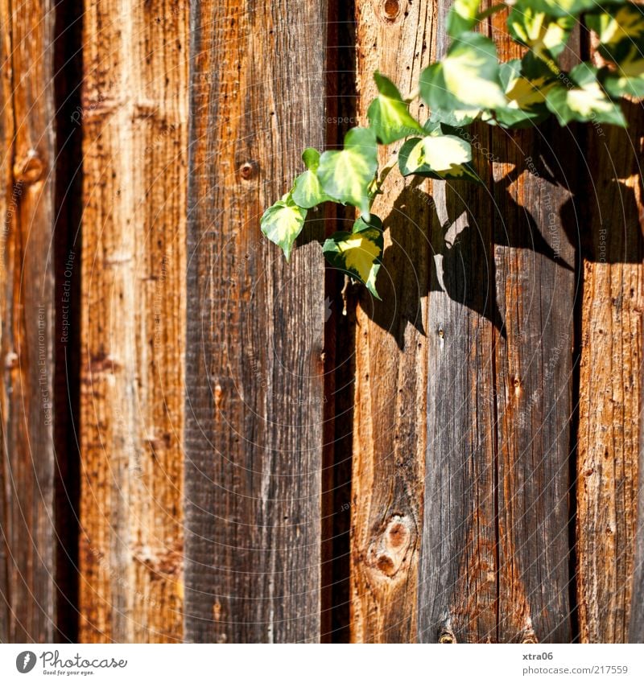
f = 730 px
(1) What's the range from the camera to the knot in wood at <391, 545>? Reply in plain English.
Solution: From the viewpoint of this photo, the knot in wood at <391, 545> is 60.2 cm away.
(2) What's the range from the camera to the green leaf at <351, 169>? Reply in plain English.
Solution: From the viewpoint of this photo, the green leaf at <351, 169> is 52.1 cm away.
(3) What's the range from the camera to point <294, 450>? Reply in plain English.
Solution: From the viewpoint of this photo, point <294, 450> is 59.9 cm away.
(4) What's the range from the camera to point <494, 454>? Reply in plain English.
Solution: From the viewpoint of this photo, point <494, 454> is 58.5 cm away.
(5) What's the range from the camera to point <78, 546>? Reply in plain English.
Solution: From the viewpoint of this photo, point <78, 546> is 64.2 cm away.
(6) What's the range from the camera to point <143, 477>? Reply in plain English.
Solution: From the viewpoint of this photo, point <143, 477> is 63.3 cm away.
